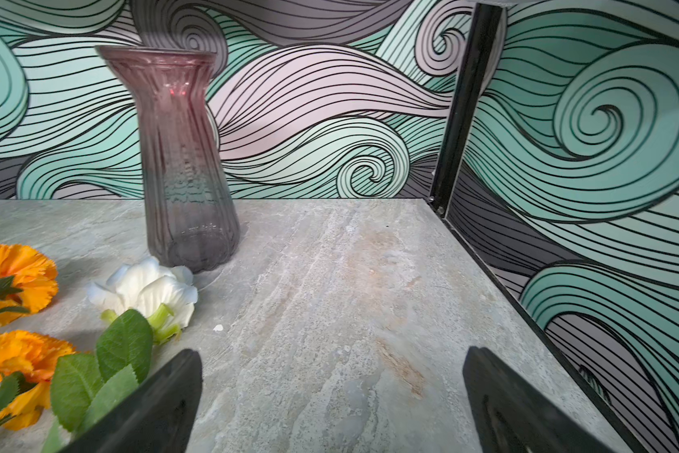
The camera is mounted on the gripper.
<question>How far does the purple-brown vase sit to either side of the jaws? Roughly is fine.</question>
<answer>My estimate is 15 cm left.</answer>
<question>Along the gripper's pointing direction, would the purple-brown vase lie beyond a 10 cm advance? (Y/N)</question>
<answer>Y</answer>
